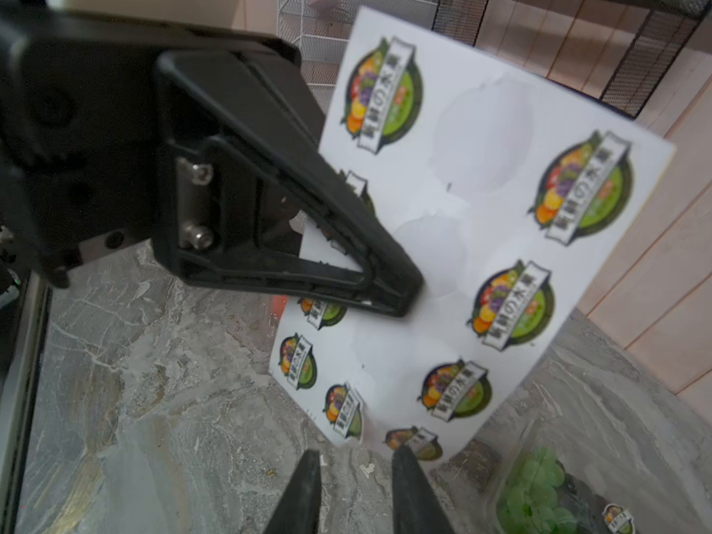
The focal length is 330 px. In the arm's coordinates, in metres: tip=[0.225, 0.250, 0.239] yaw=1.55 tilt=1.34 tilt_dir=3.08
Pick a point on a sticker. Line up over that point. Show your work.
Sticker: at (515, 300)
Going straight down, the gripper lands: below the picture
Offset right in the picture ≈ 0.035 m
Offset up in the picture ≈ 0.023 m
Picture right, in the arm's axes = (cos(yaw), sin(yaw)) = (cos(1.55), sin(1.55)) = (0.021, 1.000)
Picture up, in the arm's axes = (-sin(yaw), cos(yaw)) = (-1.000, 0.021)
Move = offset right * picture right + offset up * picture up = 0.035 * (0.021, 1.000) + 0.023 * (-1.000, 0.021) = (-0.022, 0.035) m
New position = tip + move = (0.225, 0.250) + (-0.022, 0.035) = (0.203, 0.285) m
Distance to move = sqrt((-0.022)^2 + 0.035^2) = 0.041 m
Lined up before moving (within 0.02 m)? 0.041 >= 0.02, so no
